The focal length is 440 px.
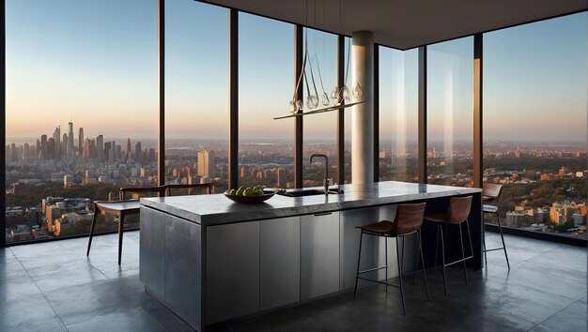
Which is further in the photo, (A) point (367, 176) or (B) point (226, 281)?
(A) point (367, 176)

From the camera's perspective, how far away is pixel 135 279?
4.04m

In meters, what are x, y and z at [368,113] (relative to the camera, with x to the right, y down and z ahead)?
(1.10, -0.77, 6.52)

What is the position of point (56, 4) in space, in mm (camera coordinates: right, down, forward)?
(-2922, -1996, 5441)

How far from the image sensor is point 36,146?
17.3ft

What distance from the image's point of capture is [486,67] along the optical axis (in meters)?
6.75

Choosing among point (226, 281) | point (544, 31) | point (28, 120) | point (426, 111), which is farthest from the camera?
point (426, 111)

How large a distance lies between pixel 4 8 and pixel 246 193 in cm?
391

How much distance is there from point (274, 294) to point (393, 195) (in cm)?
148

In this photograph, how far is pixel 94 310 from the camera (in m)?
3.29

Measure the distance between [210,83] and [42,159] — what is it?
7.51ft

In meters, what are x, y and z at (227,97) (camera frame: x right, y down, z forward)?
(-0.92, -0.96, 6.12)

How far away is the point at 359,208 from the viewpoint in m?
3.92

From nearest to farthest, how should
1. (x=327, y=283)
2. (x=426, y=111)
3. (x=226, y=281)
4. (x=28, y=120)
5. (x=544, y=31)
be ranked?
(x=226, y=281) → (x=327, y=283) → (x=28, y=120) → (x=544, y=31) → (x=426, y=111)

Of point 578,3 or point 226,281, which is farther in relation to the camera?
point 578,3

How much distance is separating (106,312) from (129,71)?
11.7ft

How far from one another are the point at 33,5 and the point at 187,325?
4.47 m

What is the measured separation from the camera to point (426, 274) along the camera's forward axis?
4480 mm

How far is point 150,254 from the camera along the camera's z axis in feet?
11.7

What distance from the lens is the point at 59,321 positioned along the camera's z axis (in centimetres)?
309

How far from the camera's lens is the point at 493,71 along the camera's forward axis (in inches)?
263

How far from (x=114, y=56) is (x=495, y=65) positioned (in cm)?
546

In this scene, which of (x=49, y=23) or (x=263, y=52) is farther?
(x=263, y=52)
